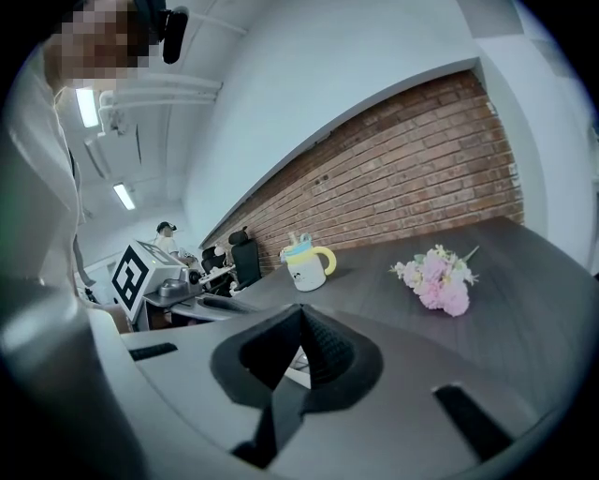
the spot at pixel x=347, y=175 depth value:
30 inches
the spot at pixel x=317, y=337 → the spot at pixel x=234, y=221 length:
78 inches
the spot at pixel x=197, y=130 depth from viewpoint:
61 inches
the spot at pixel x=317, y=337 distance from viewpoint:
3 inches
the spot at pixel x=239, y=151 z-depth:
44 inches
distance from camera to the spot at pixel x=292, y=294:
19 inches
